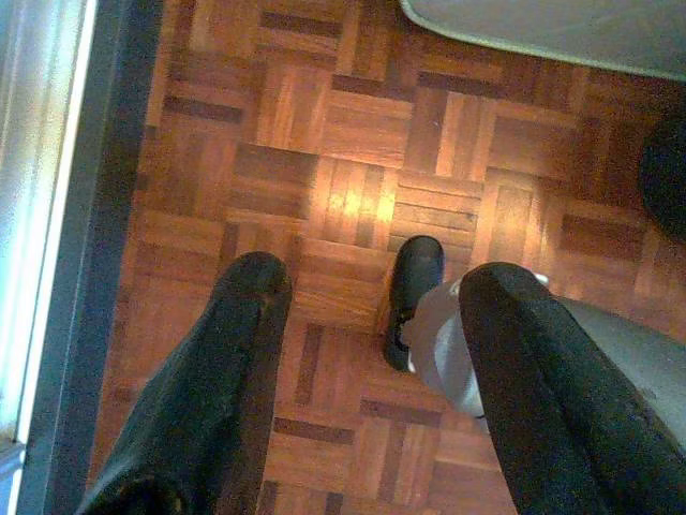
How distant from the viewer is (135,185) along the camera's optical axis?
0.636 m

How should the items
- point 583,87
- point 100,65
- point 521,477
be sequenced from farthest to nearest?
1. point 583,87
2. point 100,65
3. point 521,477

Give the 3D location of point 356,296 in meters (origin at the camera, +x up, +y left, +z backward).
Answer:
(-0.059, -0.007, -0.643)

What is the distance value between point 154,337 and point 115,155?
0.883 feet

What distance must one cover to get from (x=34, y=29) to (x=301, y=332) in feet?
1.670

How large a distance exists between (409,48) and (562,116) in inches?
9.71

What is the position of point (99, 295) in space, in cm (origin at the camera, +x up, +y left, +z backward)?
(-5.3, 35.4, -59.4)

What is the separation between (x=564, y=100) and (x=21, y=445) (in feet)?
2.867

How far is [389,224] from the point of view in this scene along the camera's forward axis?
2.101 feet

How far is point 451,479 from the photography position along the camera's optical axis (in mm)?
654

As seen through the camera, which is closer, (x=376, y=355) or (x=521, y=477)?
(x=521, y=477)

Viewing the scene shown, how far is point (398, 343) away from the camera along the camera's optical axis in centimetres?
61.5

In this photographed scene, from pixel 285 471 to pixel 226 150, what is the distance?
1.626ft

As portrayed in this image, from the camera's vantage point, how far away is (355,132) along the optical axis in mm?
638

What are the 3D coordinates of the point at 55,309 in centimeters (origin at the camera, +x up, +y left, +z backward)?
(-6.5, 37.3, -53.1)

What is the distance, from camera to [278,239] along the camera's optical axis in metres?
0.642

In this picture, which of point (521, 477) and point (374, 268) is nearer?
point (521, 477)

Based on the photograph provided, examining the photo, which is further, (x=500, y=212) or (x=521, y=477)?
(x=500, y=212)

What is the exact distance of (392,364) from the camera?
0.630m

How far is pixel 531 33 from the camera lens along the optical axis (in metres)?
0.581

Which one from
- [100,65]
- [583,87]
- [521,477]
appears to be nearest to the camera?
[521,477]

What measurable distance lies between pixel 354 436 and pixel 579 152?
543 millimetres

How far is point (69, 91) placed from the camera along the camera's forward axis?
20.18 inches
